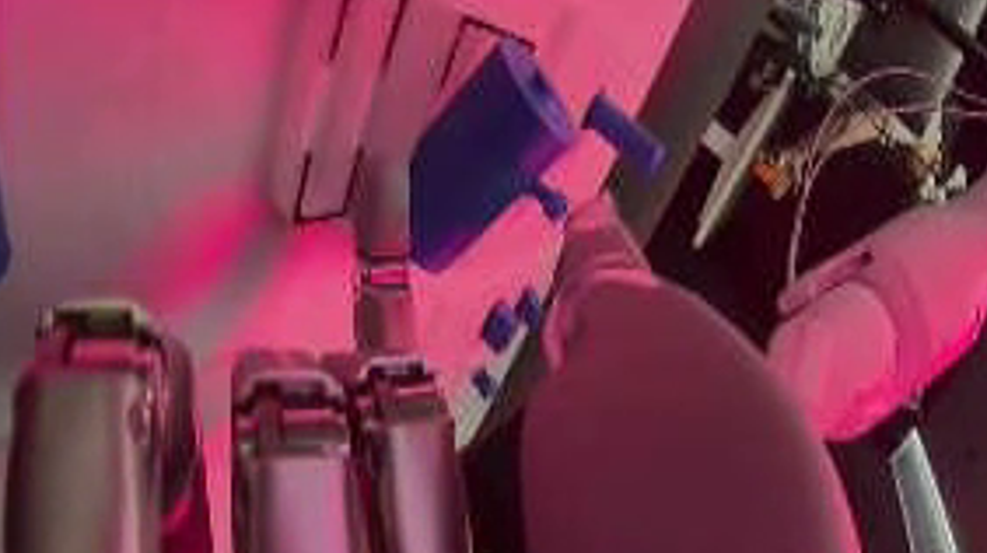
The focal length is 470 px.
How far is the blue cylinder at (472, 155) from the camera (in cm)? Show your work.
True size ≈ 2.9 cm
Opposite edges: (434, 123), (517, 193)
Size in the image = √((517 - 434)² + (193 - 123)²) = 109 px
Distance = focal length × true size / size in the image = 470 × 2.9 / 109 = 12.5 cm
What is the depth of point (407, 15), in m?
0.12
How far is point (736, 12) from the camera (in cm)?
39.9
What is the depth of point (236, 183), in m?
0.11
